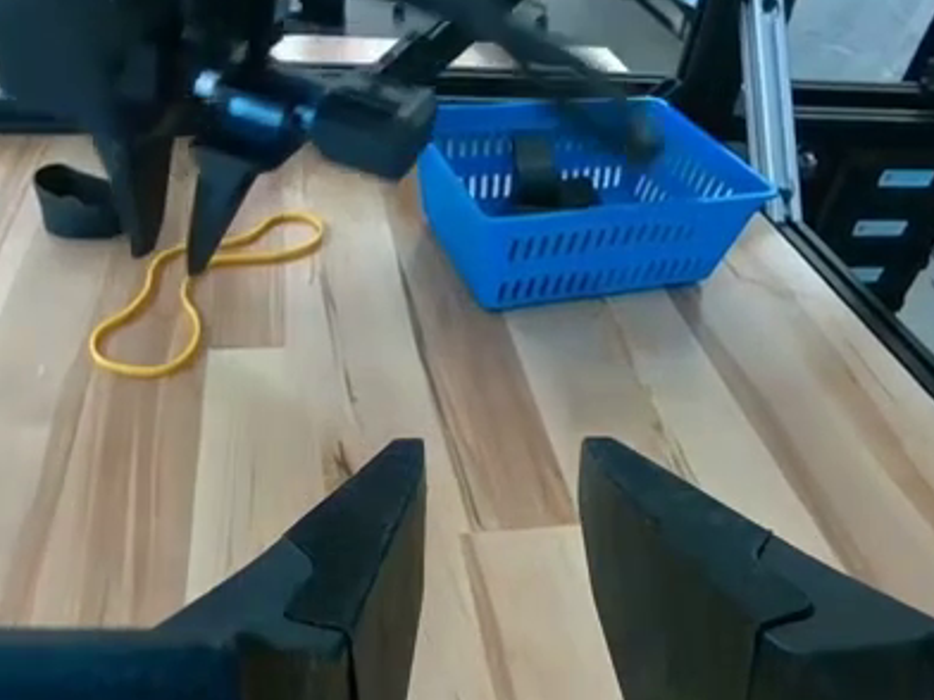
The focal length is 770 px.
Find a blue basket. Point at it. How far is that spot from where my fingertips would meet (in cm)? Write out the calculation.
Where the fingertips would meet: at (512, 477), depth ~ 11.0 cm
Blue basket: at (644, 241), depth ~ 35.4 cm
Ahead = object depth - fingertip depth = 35.4 - 11.0 = 24.4 cm
Right of the fingertips ~ 8.3 cm
Down from the fingertips ~ -6.5 cm
Straight-line distance = sqrt(ahead**2 + right**2 + down**2) = sqrt(24.4**2 + 8.3**2 + (-6.5)**2) = 26.6 cm
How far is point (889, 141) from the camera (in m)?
0.549
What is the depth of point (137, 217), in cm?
30.9
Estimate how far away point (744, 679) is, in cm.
6.2
